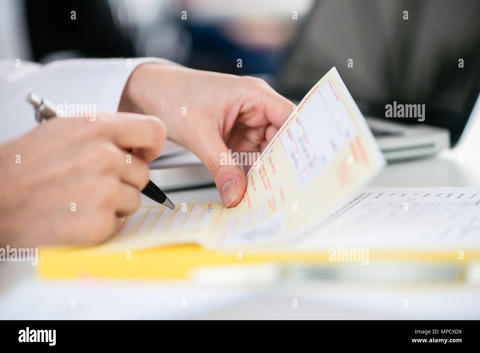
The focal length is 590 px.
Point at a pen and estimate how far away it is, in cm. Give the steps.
Position in the image: (51, 111)
Endpoints: (28, 96), (173, 208)
Apparent size = √((173 − 28)² + (208 − 96)²) = 183 px
True size ≈ 11.3 cm
Depth = focal length × true size ÷ apparent size = 590 × 11.3 ÷ 183 = 36.4 cm
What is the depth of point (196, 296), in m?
0.323
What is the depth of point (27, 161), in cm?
33.4
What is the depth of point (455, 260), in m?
0.286
